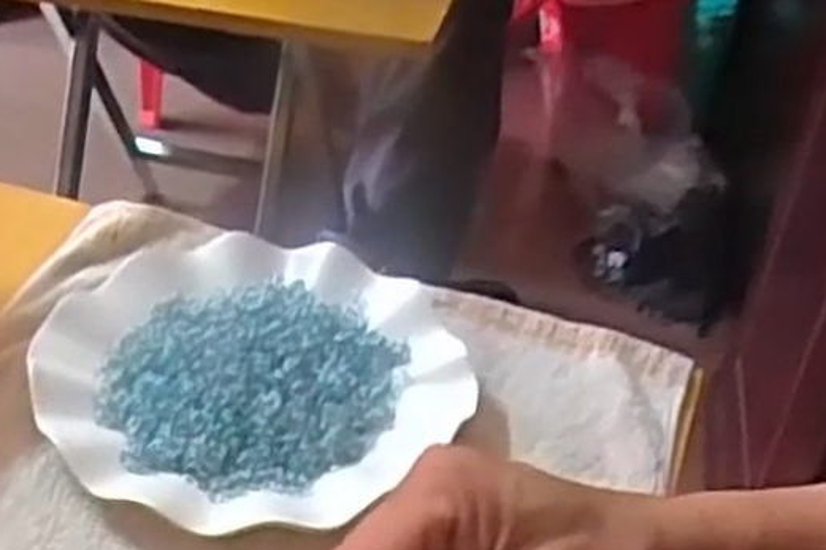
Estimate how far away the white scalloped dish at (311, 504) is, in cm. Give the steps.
Endpoints: (27, 383), (479, 383)
True size ≈ 20.0 cm
Size in the image = 479 − 27 = 452 px
Focal length ≈ 1210 px
Distance = focal length × true size ÷ size in the image = 1210 × 20.0 ÷ 452 = 53.5 cm
